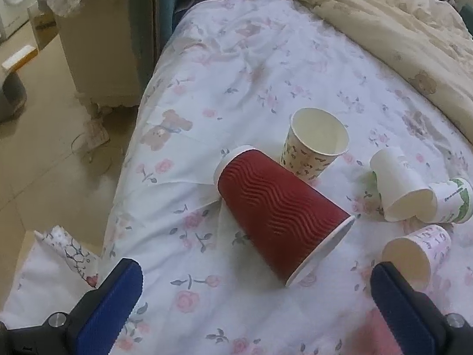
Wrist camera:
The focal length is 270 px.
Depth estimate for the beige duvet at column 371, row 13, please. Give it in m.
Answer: 0.558 m
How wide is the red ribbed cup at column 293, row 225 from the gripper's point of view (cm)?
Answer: 6.9 cm
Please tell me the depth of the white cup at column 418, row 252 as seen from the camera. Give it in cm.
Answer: 23.3 cm
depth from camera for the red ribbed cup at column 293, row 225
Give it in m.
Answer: 0.211 m
